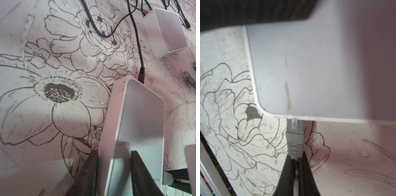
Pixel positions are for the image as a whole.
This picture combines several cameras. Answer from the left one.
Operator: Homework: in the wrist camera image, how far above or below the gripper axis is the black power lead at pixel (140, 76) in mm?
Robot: up by 39
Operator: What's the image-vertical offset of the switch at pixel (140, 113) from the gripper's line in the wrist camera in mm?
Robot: up by 22
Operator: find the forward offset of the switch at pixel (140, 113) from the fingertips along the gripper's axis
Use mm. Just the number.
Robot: 28
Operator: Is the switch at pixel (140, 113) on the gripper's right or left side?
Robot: right
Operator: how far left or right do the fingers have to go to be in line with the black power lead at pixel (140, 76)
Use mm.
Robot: right by 37
